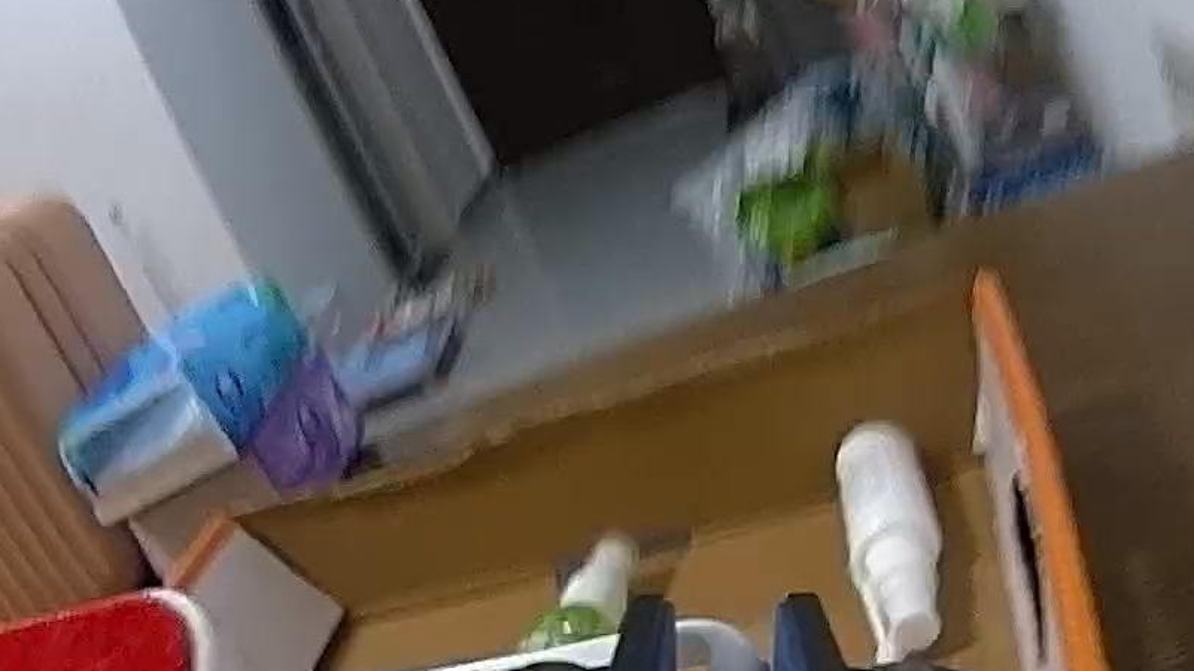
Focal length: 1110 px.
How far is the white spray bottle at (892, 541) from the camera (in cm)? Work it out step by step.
Actual span ≈ 3.0 cm
Endpoints: (845, 548), (941, 534)
Span in the image = sqrt((941 - 845)^2 + (548 - 534)^2) = 97 px
Distance = focal length * actual span / span in the image = 1110 * 3.0 / 97 = 34.3 cm
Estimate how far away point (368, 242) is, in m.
3.50
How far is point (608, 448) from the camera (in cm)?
39.9
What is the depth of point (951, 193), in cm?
212.8
